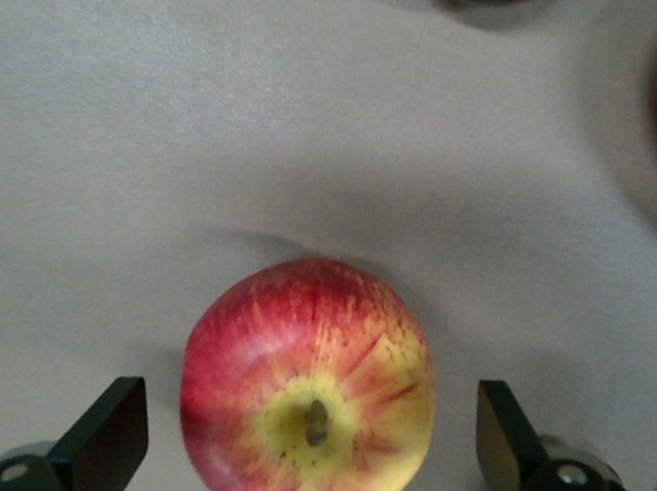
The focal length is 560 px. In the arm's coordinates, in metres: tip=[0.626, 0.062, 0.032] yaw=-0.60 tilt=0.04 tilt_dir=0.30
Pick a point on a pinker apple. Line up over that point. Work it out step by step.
Pinker apple: at (308, 387)
Spot straight below the gripper: (311, 411)
Error right in the image: about 0.001 m
Error up in the image: about 0.016 m
Image right, in the arm's axes = (cos(yaw), sin(yaw)) = (cos(-0.60), sin(-0.60)) = (0.825, -0.565)
Image up, in the arm's axes = (-sin(yaw), cos(yaw)) = (0.565, 0.825)
Move = error right * image right + error up * image up = 0.001 * (0.825, -0.565) + 0.016 * (0.565, 0.825) = (0.010, 0.013) m
New position = tip + move = (0.626, 0.062) + (0.010, 0.013) = (0.636, 0.075) m
Length of the move = sqrt(0.010^2 + 0.013^2) = 0.016 m
Already lined up (within 0.02 m)? 0.016 < 0.02, so yes
